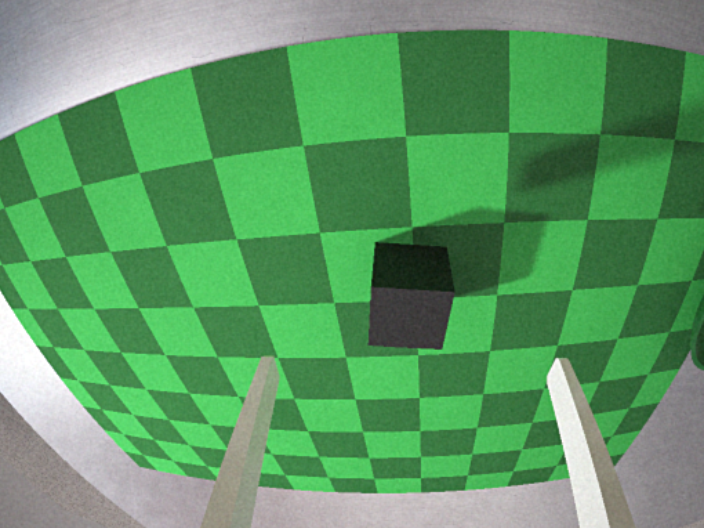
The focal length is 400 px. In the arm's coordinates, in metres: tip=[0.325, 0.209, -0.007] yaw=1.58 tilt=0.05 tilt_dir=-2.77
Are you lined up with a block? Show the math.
Block: pixel (410, 296)
Spot straight below the gripper: (415, 301)
Error right in the image ≈ -0.002 m
Error up in the image ≈ 0.002 m
Image right, in the arm's axes = (cos(yaw), sin(yaw)) = (cos(1.58), sin(1.58)) = (-0.009, 1.000)
Image up, in the arm's axes = (-sin(yaw), cos(yaw)) = (-1.000, -0.009)
Move = error right × image right + error up × image up = -0.002 × (-0.009, 1.000) + 0.002 × (-1.000, -0.009) = (-0.002, -0.002) m
New position = tip + move = (0.325, 0.209) + (-0.002, -0.002) = (0.323, 0.207) m
Distance to move = √((-0.002)² + (-0.002)²) = 0.003 m
Lined up (within 0.02 m)? 0.003 < 0.02, so yes
